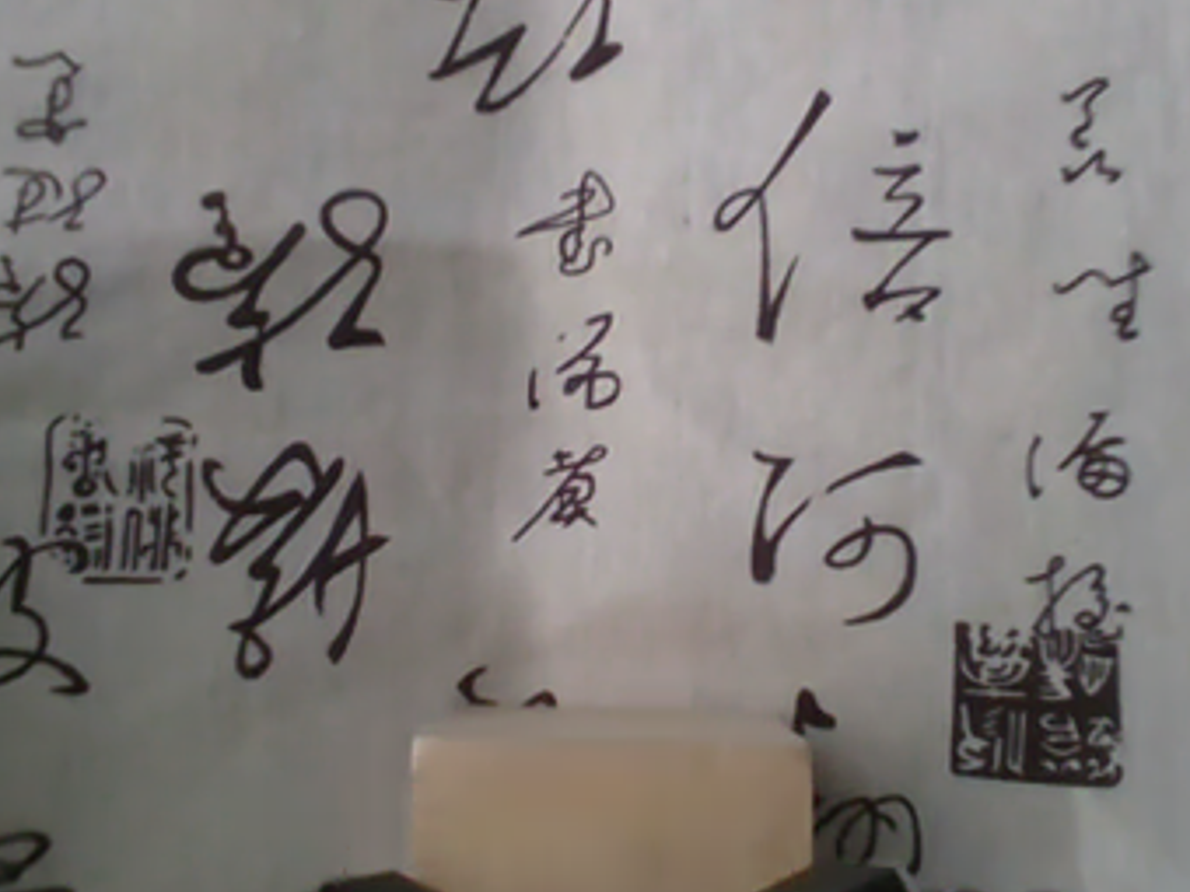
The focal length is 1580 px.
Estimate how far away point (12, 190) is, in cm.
29.5
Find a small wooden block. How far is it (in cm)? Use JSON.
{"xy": [607, 823], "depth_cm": 23.2}
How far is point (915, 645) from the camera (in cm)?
29.0
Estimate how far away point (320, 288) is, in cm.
29.4
